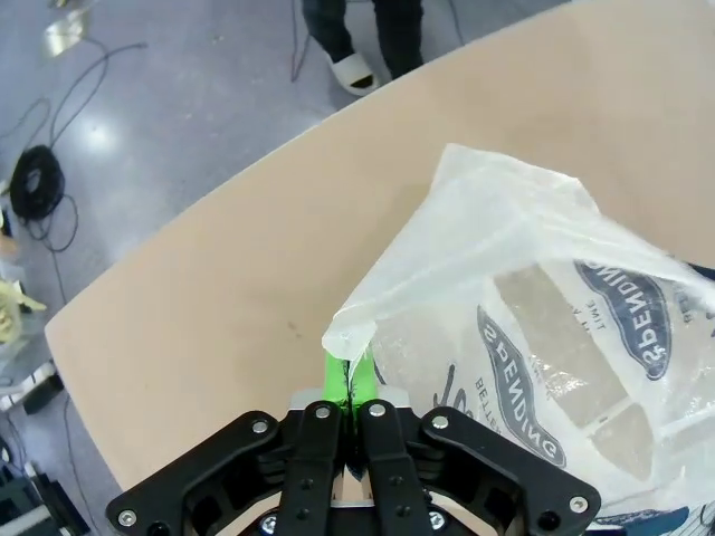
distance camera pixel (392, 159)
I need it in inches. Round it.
16in
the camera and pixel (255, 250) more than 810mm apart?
no
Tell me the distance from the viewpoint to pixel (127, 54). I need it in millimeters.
1445mm
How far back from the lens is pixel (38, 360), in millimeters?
1404mm
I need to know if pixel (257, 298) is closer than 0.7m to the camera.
yes
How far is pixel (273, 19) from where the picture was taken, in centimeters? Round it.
139cm
